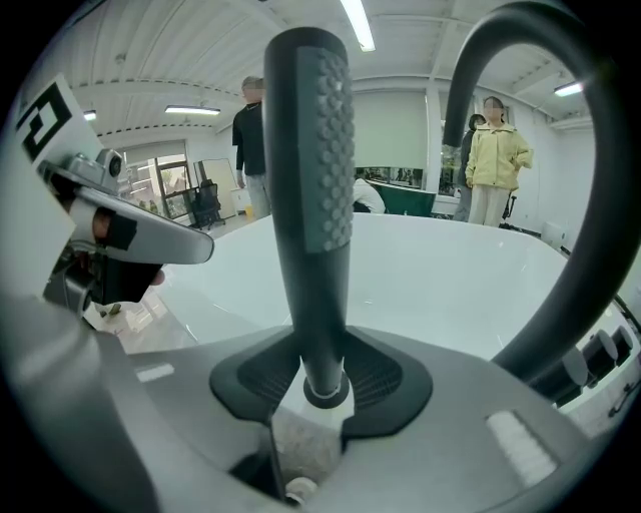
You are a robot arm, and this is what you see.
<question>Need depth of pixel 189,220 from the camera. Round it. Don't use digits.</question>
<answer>Three hundred twenty-seven centimetres</answer>
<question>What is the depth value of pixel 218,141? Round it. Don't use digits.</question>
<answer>Three hundred thirty centimetres</answer>
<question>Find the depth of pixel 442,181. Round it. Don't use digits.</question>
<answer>Two hundred twenty-five centimetres</answer>
